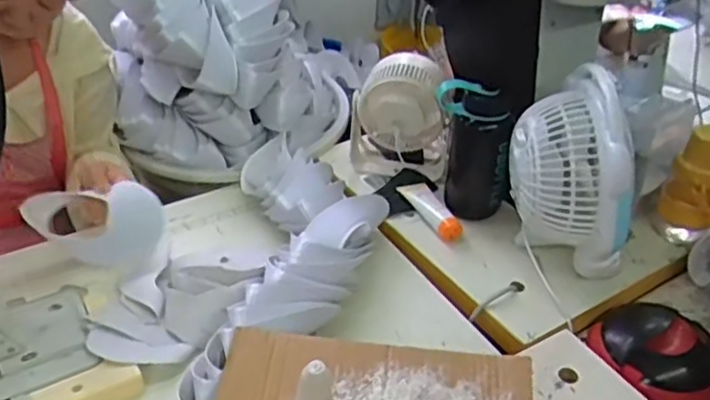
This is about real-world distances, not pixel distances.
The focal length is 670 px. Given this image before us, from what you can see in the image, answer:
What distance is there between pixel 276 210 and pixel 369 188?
0.201m

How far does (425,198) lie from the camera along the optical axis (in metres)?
1.050

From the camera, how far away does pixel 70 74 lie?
1099mm

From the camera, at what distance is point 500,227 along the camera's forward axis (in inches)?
40.58

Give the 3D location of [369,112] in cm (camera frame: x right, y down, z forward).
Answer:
(2.4, -14.7, 111.9)

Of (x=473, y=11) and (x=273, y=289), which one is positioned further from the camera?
(x=473, y=11)

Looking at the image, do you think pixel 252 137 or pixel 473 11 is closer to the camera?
pixel 473 11

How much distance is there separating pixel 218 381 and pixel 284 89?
0.585 m

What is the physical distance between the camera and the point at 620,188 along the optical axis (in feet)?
2.612

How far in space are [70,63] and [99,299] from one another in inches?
16.28

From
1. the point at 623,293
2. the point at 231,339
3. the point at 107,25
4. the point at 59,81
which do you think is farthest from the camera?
the point at 107,25

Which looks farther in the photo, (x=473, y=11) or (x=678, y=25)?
(x=678, y=25)

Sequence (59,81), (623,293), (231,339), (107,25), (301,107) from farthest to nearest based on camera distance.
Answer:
1. (107,25)
2. (301,107)
3. (59,81)
4. (623,293)
5. (231,339)

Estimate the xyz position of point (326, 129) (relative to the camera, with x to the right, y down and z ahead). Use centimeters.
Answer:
(-5.4, -13.3, 126.7)

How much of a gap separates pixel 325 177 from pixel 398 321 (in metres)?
0.293

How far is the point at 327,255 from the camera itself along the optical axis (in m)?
0.892

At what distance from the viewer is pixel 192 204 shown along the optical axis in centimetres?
111.7

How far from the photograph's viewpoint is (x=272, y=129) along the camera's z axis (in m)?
1.185

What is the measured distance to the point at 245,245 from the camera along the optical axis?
3.355 feet

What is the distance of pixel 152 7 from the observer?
1.107 metres

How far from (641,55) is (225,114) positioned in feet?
2.424

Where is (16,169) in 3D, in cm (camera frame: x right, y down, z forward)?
(-54.1, -4.9, 106.9)

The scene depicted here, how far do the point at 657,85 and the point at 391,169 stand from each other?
0.515m
